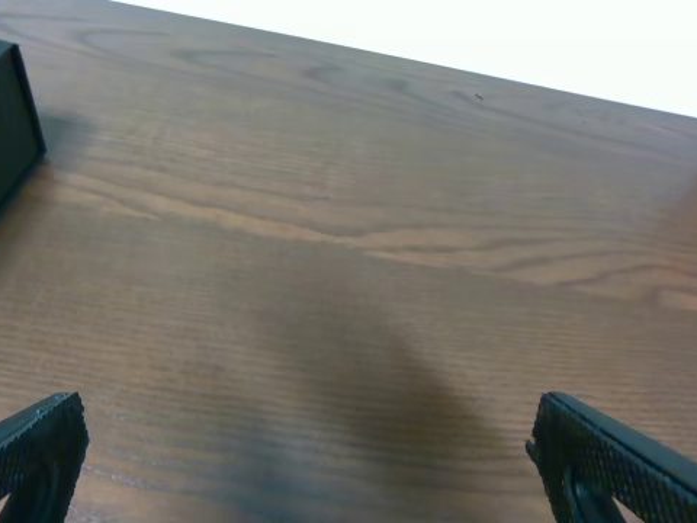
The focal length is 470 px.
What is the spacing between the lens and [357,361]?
267 mm

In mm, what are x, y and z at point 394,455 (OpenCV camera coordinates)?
(22, 96, 235)

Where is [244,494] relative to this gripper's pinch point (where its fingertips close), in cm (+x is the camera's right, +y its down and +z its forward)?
(-3.7, 6.9, 11.1)

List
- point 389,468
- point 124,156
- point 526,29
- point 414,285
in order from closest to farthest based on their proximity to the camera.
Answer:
point 389,468, point 414,285, point 124,156, point 526,29

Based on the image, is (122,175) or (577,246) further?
(577,246)

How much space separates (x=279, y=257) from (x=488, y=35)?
0.419 m

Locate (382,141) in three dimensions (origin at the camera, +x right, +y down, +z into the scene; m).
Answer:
(0.030, -0.108, 0.431)

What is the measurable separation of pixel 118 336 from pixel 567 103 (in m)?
0.553

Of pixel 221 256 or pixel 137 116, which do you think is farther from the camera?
pixel 137 116

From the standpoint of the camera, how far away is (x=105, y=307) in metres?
0.251

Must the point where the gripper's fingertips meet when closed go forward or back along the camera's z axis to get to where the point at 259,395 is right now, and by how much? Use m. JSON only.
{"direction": "forward", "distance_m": 0.144}

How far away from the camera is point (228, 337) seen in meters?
0.257

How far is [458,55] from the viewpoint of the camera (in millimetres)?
576

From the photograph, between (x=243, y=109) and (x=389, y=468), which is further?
(x=243, y=109)

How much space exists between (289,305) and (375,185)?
0.145 m

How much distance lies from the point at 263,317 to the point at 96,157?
184 mm

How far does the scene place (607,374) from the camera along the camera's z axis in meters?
0.304

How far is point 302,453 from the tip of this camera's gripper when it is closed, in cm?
14.2

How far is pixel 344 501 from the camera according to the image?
214mm

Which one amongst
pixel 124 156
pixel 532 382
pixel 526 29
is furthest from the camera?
pixel 526 29

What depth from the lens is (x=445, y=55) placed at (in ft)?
1.889

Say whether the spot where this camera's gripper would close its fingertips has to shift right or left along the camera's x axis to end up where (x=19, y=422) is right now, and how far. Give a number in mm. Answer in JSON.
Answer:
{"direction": "left", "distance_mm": 47}

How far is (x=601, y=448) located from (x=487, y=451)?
18.6 centimetres

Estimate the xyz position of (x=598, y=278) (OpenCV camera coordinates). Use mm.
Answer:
(185, 12, 367)

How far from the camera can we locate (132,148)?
34.6cm

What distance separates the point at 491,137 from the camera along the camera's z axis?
48.1cm

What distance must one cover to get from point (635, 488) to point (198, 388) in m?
0.202
